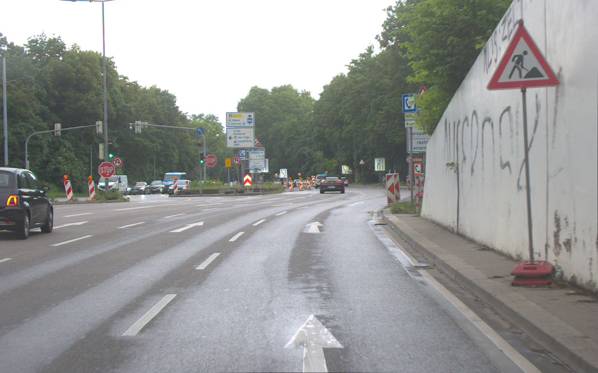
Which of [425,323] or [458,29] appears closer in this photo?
[425,323]

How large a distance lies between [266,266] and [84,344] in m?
6.99

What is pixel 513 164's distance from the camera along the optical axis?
15.8 metres

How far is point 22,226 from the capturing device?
20.9 meters

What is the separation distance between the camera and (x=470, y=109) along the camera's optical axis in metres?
20.3

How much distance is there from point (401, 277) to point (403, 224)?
11.2 meters

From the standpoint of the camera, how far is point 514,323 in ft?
33.5

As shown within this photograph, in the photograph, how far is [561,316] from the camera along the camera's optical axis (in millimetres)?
9706

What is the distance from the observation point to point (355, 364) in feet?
27.1

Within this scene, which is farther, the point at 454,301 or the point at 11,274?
the point at 11,274

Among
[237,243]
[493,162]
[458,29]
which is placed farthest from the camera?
[237,243]

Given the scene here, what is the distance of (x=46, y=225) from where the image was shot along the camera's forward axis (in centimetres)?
2294

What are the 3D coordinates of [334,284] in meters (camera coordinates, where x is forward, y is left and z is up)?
(13.58, -0.48, -1.29)

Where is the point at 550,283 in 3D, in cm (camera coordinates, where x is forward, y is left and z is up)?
(1178, -280, -111)

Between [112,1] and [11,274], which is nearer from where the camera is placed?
[11,274]

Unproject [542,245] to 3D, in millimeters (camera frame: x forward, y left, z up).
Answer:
(13712, -3155, -796)

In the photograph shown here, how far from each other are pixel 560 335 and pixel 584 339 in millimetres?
248

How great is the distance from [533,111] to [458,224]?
8.11m

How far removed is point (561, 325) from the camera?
362 inches

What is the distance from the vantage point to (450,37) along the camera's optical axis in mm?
19961

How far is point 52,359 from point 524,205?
852cm

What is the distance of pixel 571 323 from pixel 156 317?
13.1ft

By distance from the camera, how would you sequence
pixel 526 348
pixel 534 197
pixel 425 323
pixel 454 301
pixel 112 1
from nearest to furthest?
pixel 526 348
pixel 425 323
pixel 454 301
pixel 534 197
pixel 112 1
